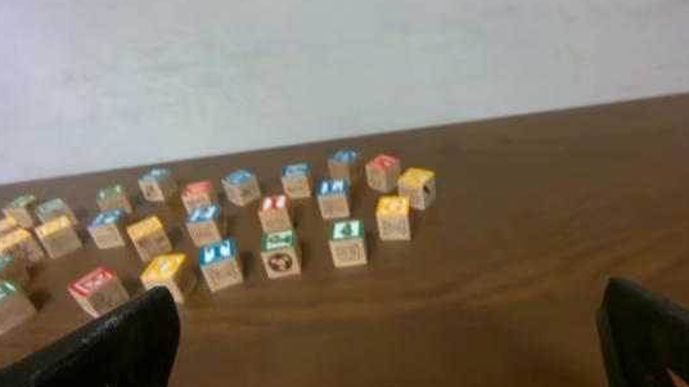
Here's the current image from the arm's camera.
1. If a scanner bar swept this photo starting at its right side, which would it pass over sooner, the block at pixel column 220, row 261 or the wooden cube at pixel column 97, row 289?
the block
2. From the camera's view, is the claim 'the wooden cube at pixel column 97, row 289 is not right of the block at pixel column 220, row 261' mistaken?
no
